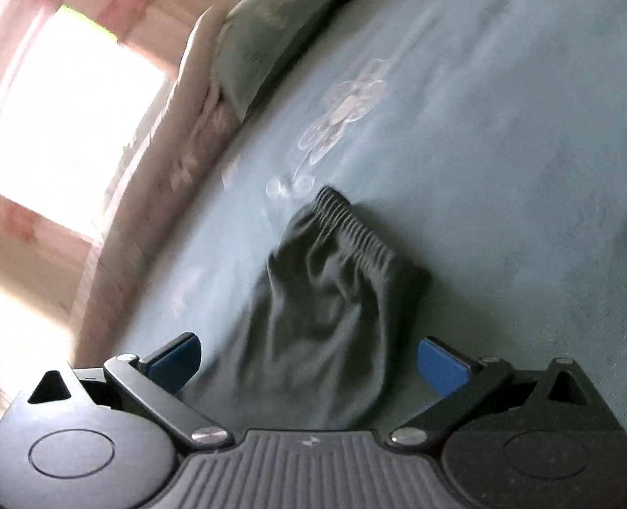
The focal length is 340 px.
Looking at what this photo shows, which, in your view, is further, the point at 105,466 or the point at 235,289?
the point at 235,289

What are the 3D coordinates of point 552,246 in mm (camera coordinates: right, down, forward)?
(109, -4, 127)

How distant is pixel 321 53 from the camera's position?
586mm

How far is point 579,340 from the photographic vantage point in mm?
99

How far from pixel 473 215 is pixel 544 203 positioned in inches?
1.63

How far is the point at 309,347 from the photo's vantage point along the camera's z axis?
18.7cm

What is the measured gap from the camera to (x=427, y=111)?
251 millimetres

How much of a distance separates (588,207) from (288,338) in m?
0.181

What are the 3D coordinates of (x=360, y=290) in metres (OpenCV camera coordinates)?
(0.024, 0.018, 0.167)

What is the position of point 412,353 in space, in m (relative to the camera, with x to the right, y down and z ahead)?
(0.048, 0.049, 0.157)

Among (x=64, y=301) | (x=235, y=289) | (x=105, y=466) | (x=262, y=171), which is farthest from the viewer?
(x=64, y=301)

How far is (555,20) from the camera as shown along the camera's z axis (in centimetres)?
17.3

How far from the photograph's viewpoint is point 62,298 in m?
1.077

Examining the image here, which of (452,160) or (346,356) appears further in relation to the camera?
(452,160)

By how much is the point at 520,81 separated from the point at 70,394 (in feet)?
0.938

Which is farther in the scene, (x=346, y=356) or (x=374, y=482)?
(x=346, y=356)

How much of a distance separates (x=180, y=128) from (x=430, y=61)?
2.447 feet

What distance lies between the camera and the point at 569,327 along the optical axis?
0.345 feet

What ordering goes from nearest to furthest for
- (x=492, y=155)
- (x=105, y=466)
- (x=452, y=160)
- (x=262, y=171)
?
(x=105, y=466) → (x=492, y=155) → (x=452, y=160) → (x=262, y=171)

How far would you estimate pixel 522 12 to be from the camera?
8.38 inches

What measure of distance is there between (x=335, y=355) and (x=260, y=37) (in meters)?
0.767

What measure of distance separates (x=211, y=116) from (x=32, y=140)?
2.853ft

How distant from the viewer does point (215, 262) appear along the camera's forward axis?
411 mm
